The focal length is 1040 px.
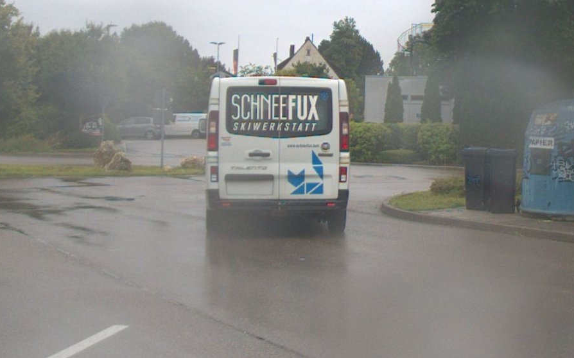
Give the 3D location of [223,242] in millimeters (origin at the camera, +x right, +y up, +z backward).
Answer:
(-776, -742, -12851)

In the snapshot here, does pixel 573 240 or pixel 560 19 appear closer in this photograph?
pixel 573 240

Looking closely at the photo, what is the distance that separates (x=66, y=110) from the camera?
57.4 metres

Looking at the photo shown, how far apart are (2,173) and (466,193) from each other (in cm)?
1310

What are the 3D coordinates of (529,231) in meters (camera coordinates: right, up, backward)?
(3.12, -0.65, -13.20)

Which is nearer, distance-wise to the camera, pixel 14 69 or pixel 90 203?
pixel 90 203

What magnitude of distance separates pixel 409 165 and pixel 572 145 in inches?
1225

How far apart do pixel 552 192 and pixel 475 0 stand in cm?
520

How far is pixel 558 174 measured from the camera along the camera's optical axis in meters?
14.1

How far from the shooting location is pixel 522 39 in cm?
1745

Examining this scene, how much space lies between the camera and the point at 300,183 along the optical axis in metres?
12.9

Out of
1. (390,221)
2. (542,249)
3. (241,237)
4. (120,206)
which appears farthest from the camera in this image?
(120,206)

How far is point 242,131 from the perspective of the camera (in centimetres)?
1288

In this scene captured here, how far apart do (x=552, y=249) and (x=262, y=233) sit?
354cm

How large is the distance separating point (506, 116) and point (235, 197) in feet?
103

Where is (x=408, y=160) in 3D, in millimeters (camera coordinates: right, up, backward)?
(5291, 744, -44963)

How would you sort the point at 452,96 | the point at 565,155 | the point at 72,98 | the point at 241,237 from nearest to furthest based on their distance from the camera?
the point at 241,237, the point at 565,155, the point at 452,96, the point at 72,98

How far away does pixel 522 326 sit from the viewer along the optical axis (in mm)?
7466

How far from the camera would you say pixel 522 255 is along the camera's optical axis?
11.3 meters

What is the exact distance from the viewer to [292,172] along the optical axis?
42.5ft

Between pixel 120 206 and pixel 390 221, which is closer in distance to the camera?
pixel 390 221

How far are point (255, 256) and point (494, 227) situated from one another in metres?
3.29

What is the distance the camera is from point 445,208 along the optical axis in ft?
52.8
